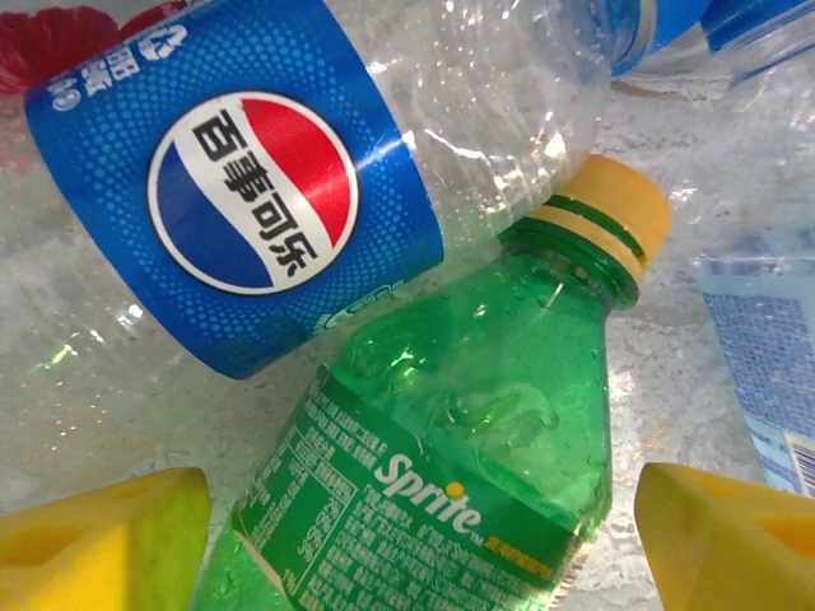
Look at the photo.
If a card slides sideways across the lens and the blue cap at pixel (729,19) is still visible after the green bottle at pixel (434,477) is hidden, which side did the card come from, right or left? left
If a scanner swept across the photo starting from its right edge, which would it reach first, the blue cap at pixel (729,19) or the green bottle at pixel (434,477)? the blue cap
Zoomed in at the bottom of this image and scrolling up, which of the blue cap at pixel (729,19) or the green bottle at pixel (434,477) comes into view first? the green bottle
